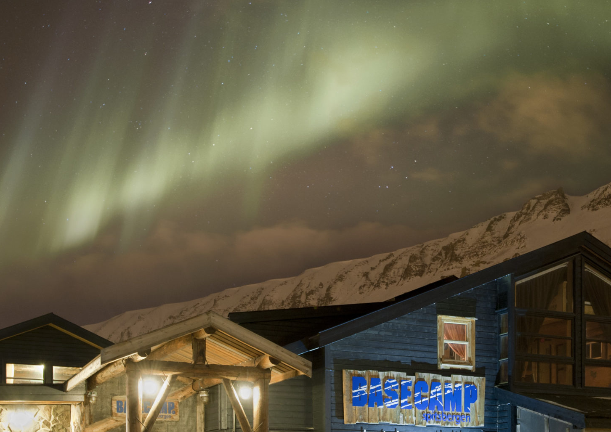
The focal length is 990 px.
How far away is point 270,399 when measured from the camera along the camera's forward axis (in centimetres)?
1851

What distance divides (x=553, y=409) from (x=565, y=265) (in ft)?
12.6

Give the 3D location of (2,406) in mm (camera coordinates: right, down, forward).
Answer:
(-5774, 3661, 19097)

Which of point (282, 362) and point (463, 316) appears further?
point (463, 316)

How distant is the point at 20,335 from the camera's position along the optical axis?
20.2 m

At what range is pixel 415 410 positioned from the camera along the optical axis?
19.2 metres

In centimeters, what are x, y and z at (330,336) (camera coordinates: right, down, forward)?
(48, 227, 1849)

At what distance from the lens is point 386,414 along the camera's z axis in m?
18.8

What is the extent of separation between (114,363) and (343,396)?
4.77 m

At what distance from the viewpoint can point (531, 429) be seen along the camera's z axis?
19278 mm

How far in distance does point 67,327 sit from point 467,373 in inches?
329

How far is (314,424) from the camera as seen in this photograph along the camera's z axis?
1882 centimetres

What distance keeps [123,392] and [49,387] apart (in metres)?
1.49

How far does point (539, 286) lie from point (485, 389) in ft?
8.24

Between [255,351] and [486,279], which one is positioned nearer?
[255,351]

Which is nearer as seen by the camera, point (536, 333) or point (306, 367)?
point (306, 367)

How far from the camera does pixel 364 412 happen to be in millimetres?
18596

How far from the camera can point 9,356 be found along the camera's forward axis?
19937mm

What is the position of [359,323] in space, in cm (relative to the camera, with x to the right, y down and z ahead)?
(103, 205, 1873)

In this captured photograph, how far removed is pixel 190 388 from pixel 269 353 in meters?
3.61

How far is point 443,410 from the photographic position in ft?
63.7
